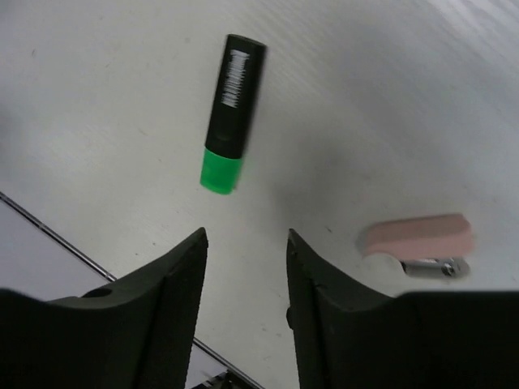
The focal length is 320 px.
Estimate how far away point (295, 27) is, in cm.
17.3
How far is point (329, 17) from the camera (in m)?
0.17
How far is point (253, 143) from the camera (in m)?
0.22
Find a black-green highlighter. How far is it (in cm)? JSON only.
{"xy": [244, 53], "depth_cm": 17.8}
